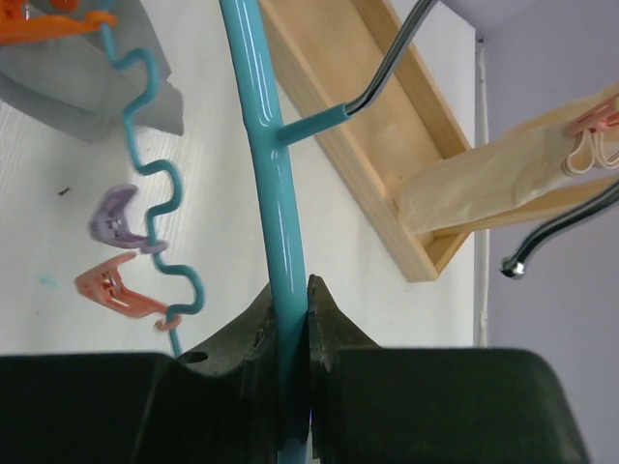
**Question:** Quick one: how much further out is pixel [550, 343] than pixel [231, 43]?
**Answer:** 49.8 cm

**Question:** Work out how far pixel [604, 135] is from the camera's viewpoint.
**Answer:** 32.6 cm

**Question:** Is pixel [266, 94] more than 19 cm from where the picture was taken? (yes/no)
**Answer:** no

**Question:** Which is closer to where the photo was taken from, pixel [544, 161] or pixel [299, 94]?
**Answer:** pixel [544, 161]

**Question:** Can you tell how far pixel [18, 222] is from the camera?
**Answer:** 34.2 cm

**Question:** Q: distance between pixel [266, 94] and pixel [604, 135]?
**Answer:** 35.0 cm

